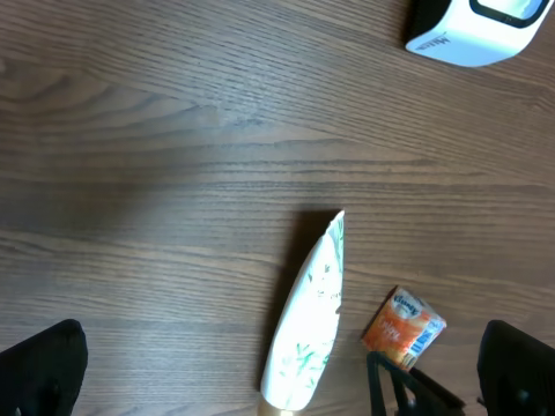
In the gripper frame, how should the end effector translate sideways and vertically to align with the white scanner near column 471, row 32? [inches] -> Right 6.0 in and up 2.7 in
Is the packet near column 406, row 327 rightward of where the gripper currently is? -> Yes
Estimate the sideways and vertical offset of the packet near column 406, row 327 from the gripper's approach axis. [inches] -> Right 5.2 in and down 7.9 in
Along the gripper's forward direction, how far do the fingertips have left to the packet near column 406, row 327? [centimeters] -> 21.4 cm
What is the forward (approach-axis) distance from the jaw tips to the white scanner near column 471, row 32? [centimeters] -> 24.9 cm
